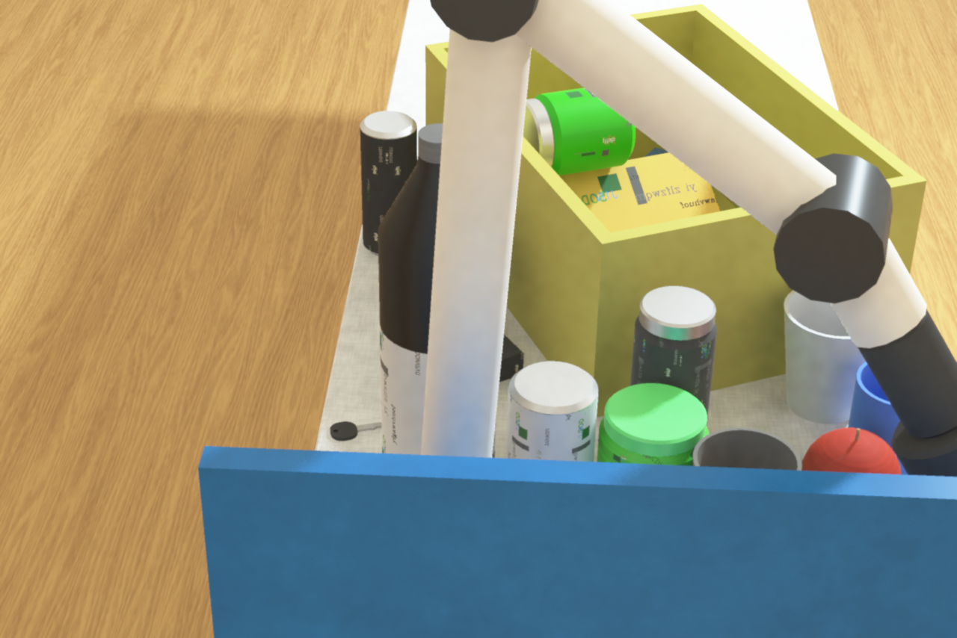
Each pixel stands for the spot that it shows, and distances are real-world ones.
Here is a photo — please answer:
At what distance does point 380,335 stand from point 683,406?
23.2cm

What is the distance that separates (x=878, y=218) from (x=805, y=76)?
42.42 inches

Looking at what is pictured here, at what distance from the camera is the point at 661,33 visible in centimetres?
173.6

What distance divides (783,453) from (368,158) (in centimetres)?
52.9

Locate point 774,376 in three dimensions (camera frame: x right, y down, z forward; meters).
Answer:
(0.257, 0.050, 1.495)

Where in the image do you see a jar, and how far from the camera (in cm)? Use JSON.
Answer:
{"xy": [577, 131], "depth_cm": 151.8}

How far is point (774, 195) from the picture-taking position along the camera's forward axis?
96.7 centimetres

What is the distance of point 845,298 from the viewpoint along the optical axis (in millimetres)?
979

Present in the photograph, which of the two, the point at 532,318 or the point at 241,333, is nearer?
the point at 532,318

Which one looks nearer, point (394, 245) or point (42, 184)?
point (394, 245)

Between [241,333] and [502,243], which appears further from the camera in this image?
[241,333]

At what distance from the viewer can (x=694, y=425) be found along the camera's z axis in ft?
4.161

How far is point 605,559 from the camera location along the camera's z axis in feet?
3.221

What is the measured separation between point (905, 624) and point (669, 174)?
68.0 centimetres

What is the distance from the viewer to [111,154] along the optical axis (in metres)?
3.223

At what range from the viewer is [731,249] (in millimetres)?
1401

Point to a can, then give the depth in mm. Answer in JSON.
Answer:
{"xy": [384, 166], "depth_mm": 1595}

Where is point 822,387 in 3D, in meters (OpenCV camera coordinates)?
(0.282, 0.056, 1.413)

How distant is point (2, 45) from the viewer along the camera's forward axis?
11.881ft
